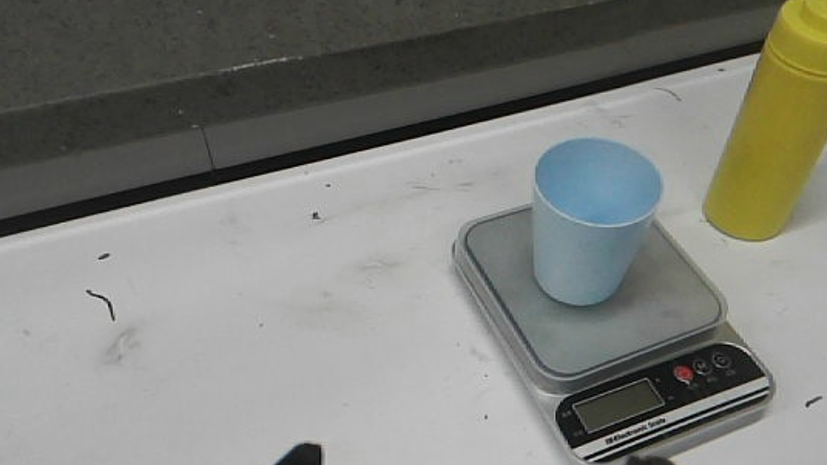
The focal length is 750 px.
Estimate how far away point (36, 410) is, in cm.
45.1
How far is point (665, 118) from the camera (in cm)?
68.3
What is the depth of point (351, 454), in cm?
44.8
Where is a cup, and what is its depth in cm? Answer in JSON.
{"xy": [597, 189], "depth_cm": 47.1}
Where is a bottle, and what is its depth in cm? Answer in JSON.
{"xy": [820, 42], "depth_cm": 46.2}
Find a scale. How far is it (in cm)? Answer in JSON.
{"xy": [641, 371], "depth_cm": 47.2}
